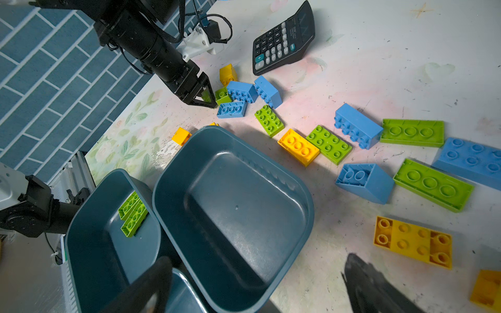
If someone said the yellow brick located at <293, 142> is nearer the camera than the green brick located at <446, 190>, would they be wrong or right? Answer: wrong
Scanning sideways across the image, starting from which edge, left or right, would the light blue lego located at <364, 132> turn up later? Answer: left
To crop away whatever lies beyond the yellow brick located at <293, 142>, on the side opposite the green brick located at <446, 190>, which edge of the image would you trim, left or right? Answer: left
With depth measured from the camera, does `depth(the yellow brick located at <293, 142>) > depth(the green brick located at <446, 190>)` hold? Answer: yes
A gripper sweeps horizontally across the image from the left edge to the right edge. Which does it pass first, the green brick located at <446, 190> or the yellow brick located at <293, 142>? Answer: the yellow brick
